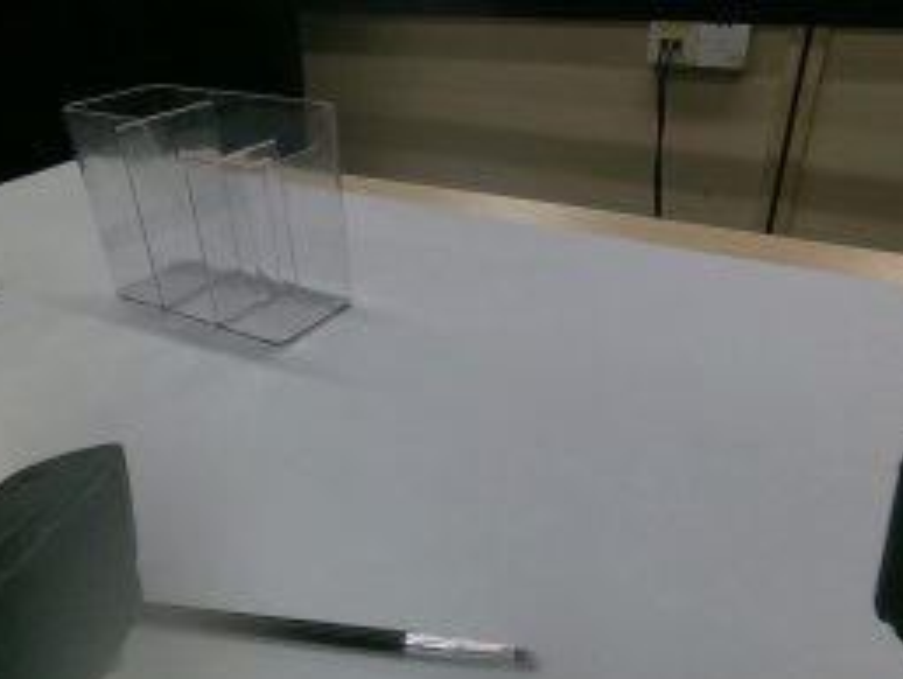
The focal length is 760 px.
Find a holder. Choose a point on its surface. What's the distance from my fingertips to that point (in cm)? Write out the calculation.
Where the fingertips would meet: at (496, 463), depth ≈ 11.2 cm
Holder: at (208, 166), depth ≈ 32.5 cm
Ahead = object depth - fingertip depth = 32.5 - 11.2 = 21.3 cm
Right of the fingertips ≈ -10.7 cm
Down from the fingertips ≈ -11.5 cm
Distance = √(ahead² + right² + down²) = √(21.3² + (-10.7)² + (-11.5)²) = 26.5 cm
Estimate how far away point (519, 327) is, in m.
0.372
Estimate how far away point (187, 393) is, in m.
0.333
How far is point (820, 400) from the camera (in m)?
0.307
